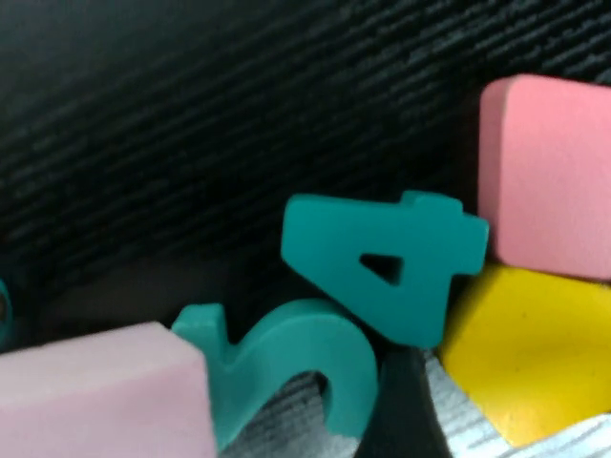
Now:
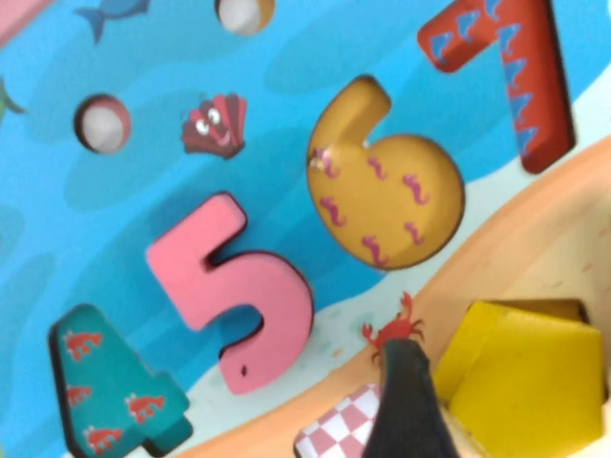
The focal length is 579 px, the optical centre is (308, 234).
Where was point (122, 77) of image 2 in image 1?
out of view
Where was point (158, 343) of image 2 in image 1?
out of view
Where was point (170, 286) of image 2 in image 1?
out of view
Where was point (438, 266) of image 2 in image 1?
out of view
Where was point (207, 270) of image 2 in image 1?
out of view
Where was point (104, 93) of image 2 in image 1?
out of view
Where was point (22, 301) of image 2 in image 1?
out of view
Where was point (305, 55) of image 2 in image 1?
out of view
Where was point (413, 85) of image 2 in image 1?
out of view
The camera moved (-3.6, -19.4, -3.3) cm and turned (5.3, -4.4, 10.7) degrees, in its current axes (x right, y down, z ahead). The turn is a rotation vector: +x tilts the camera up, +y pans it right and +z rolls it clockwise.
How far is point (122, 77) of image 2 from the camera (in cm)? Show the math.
Match in image 1: out of view, so can't triangulate
Depth ≈ 11.2 cm
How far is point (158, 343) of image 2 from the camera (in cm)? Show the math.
Match in image 1: out of view, so can't triangulate
Depth ≈ 11.6 cm
